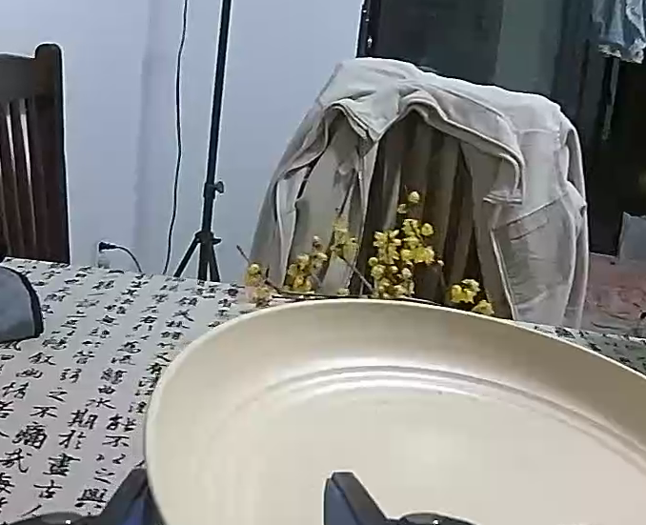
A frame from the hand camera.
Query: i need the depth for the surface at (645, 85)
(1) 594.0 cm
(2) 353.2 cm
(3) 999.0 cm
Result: (2)
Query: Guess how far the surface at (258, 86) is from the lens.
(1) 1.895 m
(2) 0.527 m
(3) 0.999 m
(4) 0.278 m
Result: (1)
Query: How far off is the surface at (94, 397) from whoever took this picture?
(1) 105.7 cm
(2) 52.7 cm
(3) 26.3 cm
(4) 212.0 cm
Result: (2)
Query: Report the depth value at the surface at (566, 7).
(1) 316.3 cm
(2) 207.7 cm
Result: (2)
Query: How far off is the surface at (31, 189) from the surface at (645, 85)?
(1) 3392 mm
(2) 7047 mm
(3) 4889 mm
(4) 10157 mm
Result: (1)
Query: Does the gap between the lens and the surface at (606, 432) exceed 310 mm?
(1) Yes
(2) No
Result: (2)
